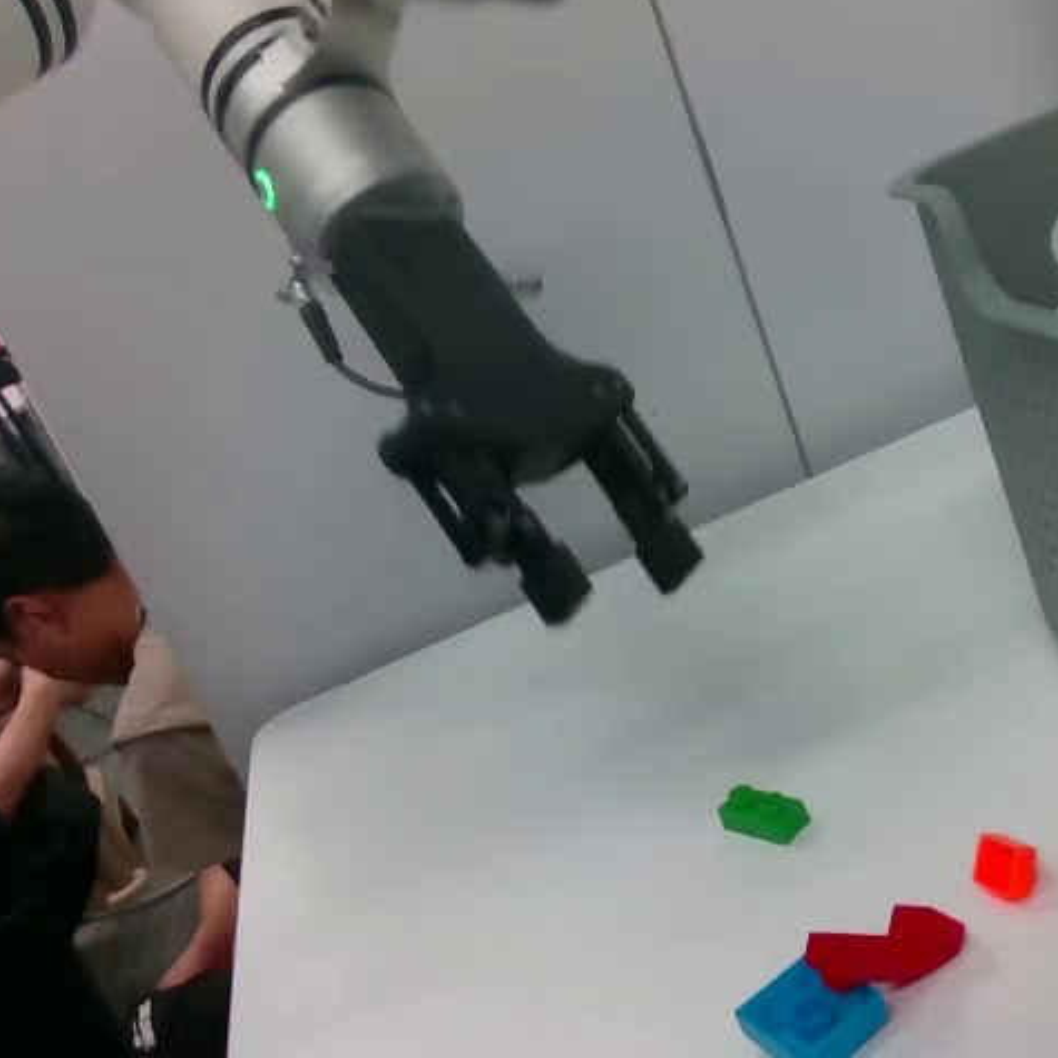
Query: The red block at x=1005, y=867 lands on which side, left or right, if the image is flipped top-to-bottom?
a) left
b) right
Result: b
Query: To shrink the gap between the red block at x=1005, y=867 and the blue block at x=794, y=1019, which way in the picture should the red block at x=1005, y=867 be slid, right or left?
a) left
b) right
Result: a
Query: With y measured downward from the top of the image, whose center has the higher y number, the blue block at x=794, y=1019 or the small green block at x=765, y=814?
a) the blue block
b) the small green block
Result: a
